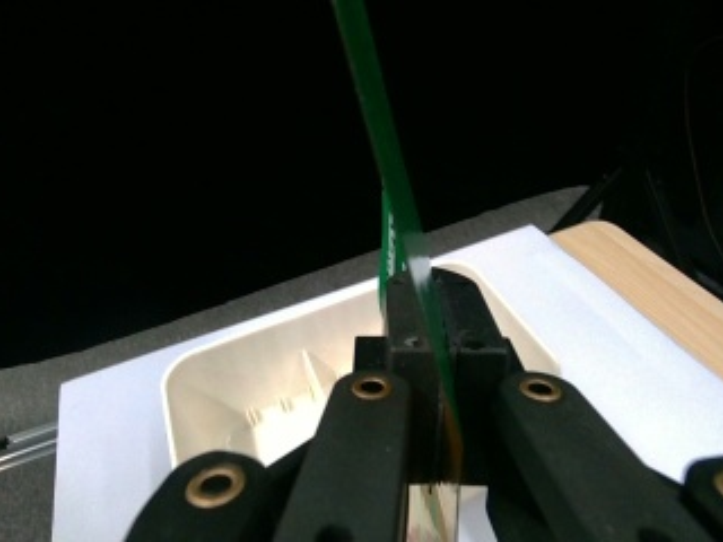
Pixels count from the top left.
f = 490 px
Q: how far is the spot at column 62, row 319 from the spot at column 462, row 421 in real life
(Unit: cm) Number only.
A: 126.1
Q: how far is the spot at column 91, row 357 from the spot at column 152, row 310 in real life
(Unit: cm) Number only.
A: 31.3
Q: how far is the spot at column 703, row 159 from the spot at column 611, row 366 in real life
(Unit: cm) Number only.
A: 111.1
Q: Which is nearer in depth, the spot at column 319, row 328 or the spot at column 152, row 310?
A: spot at column 319, row 328
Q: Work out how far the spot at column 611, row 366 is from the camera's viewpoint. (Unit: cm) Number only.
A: 40.7
